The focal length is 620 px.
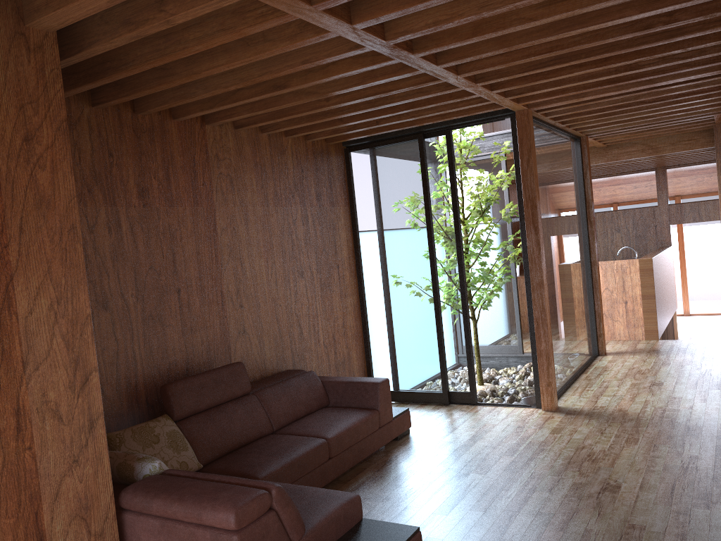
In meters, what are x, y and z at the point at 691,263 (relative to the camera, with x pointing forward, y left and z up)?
(11.02, -5.67, 0.18)

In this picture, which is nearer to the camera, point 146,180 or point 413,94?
point 146,180

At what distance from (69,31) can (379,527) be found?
96.2 inches

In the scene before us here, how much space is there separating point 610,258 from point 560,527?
24.2ft

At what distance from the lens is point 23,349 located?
2112 millimetres

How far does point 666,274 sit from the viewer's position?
8232mm

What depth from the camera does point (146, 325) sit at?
11.7 ft

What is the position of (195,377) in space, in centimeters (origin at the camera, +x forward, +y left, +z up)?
(360, 101, -60)

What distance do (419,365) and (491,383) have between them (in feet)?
4.87

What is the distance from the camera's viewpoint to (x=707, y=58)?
3832 millimetres

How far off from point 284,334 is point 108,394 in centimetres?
153

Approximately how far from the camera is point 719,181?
21.7 ft

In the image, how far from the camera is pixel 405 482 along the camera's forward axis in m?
3.67

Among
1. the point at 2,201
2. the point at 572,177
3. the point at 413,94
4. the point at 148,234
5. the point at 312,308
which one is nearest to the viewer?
the point at 2,201

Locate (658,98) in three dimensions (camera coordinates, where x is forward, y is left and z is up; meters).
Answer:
(4.92, -2.27, 1.38)

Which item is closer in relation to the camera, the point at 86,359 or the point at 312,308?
the point at 86,359

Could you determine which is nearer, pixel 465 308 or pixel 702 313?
pixel 465 308

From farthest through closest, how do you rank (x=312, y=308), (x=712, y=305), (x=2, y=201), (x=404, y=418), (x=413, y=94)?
(x=712, y=305) > (x=312, y=308) > (x=404, y=418) > (x=413, y=94) > (x=2, y=201)

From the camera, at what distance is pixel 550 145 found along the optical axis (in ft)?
18.0

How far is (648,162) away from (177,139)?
665 centimetres

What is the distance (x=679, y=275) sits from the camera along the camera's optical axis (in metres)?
11.1

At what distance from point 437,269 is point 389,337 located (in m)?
0.75

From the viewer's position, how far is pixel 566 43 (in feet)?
10.4
